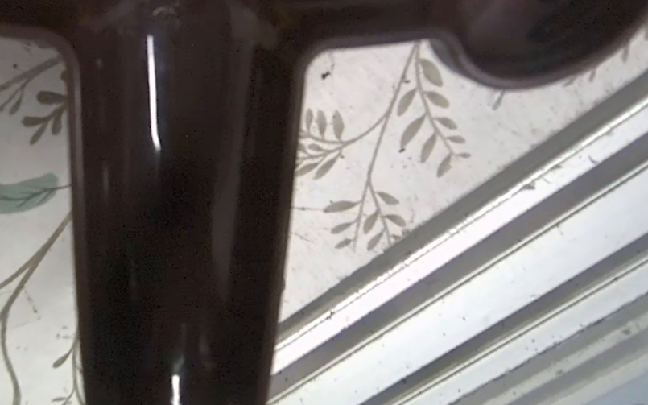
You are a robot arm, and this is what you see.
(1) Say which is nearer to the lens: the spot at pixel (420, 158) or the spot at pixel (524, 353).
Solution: the spot at pixel (420, 158)
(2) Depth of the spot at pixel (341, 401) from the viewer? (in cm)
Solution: ~19 cm
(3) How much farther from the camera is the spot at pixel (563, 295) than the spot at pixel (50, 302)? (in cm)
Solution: ~5 cm
